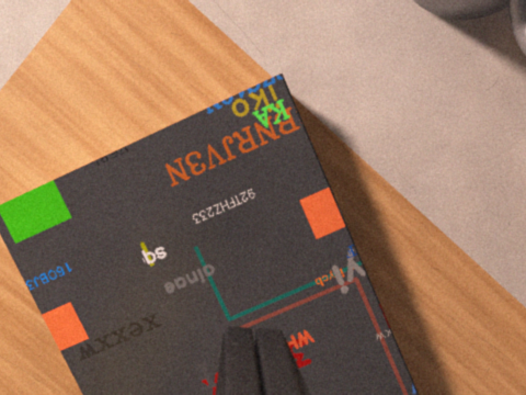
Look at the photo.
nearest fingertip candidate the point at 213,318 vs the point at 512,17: the point at 213,318
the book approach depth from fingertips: 2.4 inches
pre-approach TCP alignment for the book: left by 0.6 inches; up by 0.3 inches
